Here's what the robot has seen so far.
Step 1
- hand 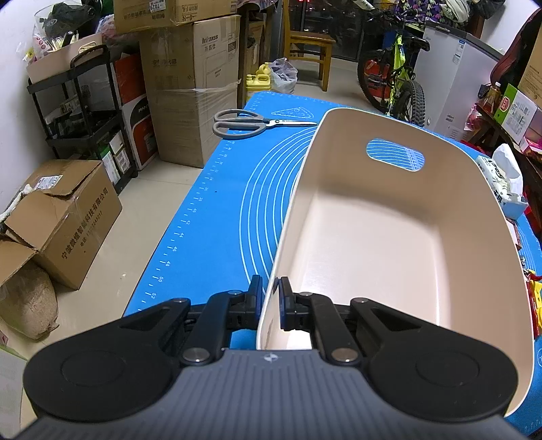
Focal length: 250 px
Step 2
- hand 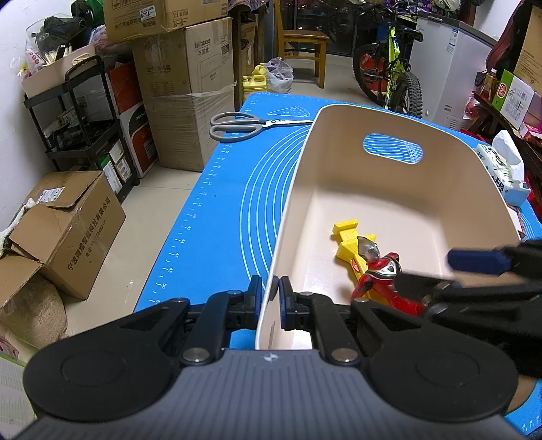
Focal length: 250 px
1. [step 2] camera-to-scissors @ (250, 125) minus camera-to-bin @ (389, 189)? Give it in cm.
11.5
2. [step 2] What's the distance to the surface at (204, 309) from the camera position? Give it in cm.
8.5
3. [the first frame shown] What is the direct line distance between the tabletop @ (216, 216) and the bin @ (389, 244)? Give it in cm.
21.3
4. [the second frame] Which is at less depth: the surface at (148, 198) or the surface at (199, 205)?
surface at (199, 205)
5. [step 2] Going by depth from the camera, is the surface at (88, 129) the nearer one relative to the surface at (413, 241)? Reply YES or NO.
NO.
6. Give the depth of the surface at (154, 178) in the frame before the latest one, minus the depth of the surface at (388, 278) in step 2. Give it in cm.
81.3
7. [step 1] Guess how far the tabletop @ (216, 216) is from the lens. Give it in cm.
29.8
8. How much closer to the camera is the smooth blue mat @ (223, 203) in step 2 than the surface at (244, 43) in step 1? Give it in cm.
66.3
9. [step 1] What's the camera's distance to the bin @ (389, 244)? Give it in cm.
28.8
